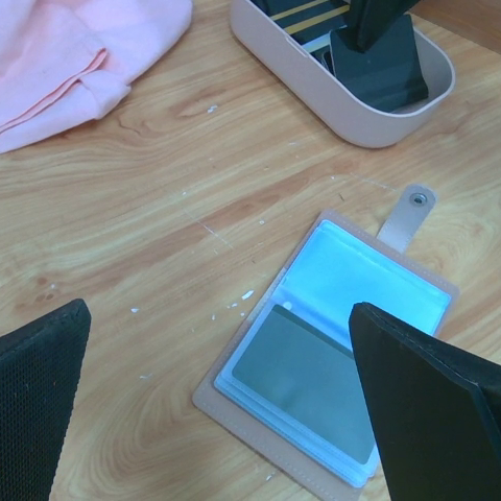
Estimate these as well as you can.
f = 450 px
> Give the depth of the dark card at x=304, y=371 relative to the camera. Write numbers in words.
Twenty-six centimetres.
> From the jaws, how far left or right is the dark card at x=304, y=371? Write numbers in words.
Five centimetres right.
